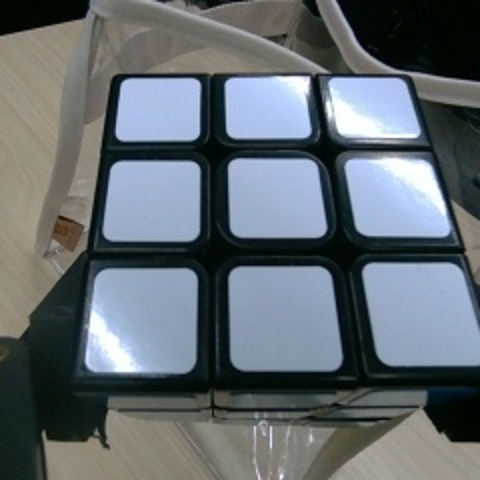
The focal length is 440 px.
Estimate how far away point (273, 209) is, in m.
0.075
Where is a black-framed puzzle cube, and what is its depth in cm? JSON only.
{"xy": [277, 307], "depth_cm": 6.7}
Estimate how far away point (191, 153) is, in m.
0.081
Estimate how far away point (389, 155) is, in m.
0.081
